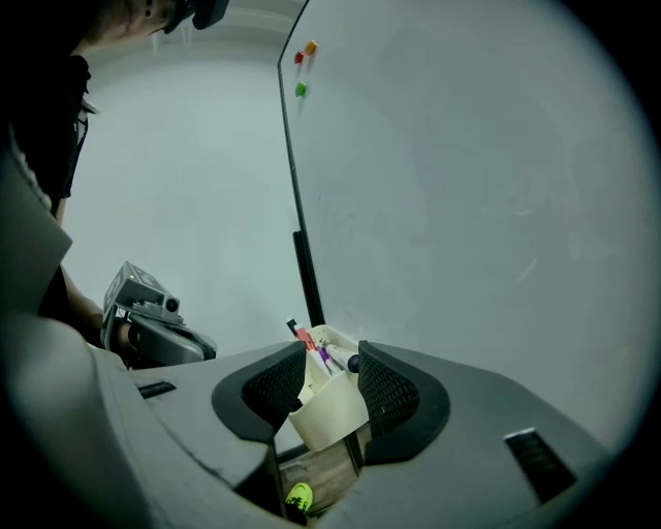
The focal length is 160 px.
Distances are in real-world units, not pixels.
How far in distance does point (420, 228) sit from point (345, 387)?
0.510 ft

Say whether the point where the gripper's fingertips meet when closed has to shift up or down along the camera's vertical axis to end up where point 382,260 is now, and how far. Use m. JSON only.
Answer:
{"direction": "up", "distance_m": 0.055}

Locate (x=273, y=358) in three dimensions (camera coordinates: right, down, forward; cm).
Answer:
(-3.0, 5.0, 7.2)

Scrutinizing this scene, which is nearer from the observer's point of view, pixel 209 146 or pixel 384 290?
pixel 384 290

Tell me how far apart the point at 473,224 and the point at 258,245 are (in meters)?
0.464

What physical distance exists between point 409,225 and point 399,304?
59mm

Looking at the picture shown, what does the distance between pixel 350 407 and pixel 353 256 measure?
0.536 feet

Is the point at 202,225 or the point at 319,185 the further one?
the point at 202,225

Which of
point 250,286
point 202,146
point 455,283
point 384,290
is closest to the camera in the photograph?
point 455,283

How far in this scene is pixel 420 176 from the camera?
0.080 meters

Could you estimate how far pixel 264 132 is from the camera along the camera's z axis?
483mm

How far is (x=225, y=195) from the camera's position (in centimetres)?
44.8

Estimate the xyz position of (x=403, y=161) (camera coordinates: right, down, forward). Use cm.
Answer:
(4.8, -6.7, 8.7)

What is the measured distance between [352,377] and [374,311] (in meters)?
0.072

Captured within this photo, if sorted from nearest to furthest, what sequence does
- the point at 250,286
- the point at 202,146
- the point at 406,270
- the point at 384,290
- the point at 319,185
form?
1. the point at 406,270
2. the point at 384,290
3. the point at 319,185
4. the point at 250,286
5. the point at 202,146

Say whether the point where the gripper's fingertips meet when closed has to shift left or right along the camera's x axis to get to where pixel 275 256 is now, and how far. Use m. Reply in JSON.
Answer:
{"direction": "left", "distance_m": 0.148}

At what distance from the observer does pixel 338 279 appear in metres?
0.189

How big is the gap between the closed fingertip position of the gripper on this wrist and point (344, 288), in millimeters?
80

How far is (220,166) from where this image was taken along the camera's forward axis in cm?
45.8

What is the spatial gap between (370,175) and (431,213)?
2.38 inches

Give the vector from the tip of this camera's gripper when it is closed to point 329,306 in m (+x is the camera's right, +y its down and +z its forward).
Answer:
(0.006, 0.010, 0.116)

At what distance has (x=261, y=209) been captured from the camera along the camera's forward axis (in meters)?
0.440

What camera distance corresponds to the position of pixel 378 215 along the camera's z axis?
117 millimetres

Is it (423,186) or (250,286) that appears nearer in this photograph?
(423,186)

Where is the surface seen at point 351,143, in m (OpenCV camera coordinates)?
(0.020, -0.111, 0.123)

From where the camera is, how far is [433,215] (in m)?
0.080

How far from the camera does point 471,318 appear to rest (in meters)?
0.067
